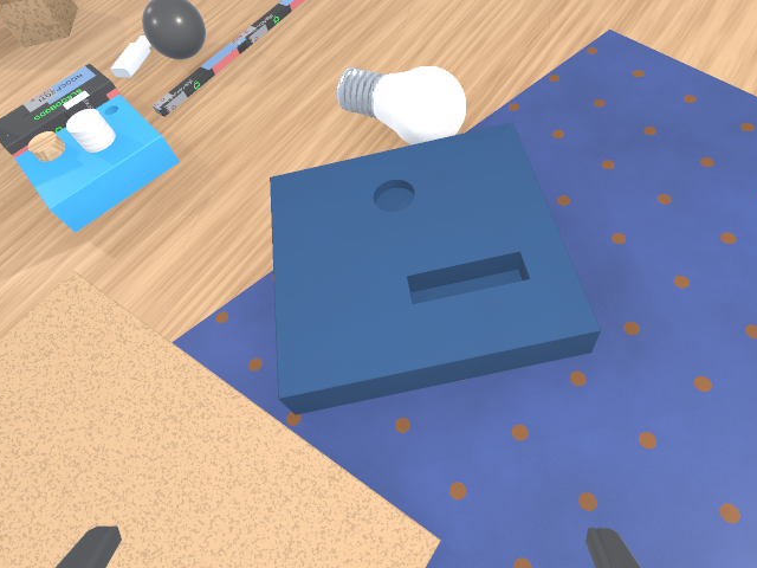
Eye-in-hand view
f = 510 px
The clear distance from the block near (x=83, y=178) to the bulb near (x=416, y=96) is 11.1 centimetres.
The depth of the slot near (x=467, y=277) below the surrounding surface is 1.5 centimetres.
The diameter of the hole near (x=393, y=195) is 2.2 centimetres.
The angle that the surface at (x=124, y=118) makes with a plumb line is 90°.
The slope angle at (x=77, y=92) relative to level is 1°.
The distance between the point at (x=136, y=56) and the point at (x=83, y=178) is 14.3 centimetres.
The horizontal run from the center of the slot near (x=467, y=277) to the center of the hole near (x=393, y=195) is 6.3 centimetres.
